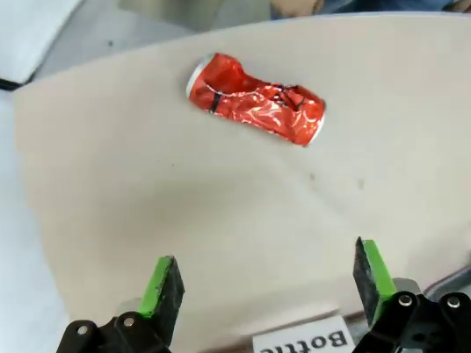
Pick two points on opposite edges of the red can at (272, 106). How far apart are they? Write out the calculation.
Real size: about 12.7 cm
Edges: (193, 73), (321, 127)
Apparent size = sqrt((321 - 193)^2 + (127 - 73)^2) = 139 px
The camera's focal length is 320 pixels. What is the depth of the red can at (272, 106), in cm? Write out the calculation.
Depth = focal length * real size / apparent size = 320 * 12.7 / 139 = 29.2 cm
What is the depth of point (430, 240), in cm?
33.8
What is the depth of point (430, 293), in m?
0.336
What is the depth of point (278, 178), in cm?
33.2
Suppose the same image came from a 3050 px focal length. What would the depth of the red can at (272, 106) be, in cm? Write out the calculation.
Depth = focal length * real size / apparent size = 3050 * 12.7 / 139 = 278.7 cm
